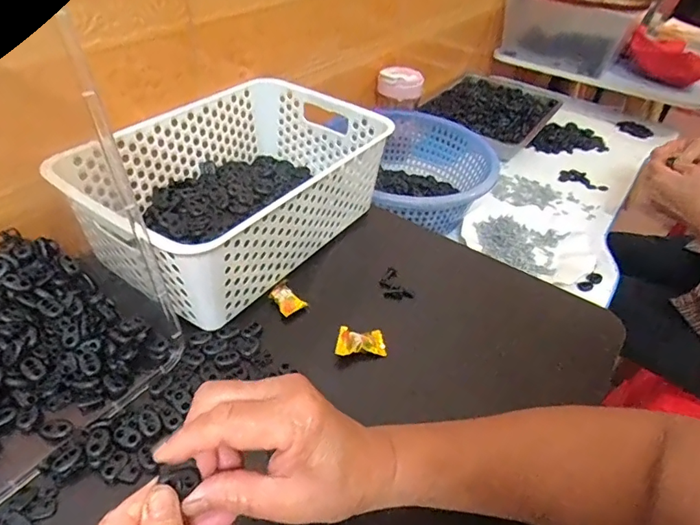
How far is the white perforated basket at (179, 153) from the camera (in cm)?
52.1
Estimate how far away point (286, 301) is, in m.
0.47
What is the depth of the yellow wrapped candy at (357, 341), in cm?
43.7
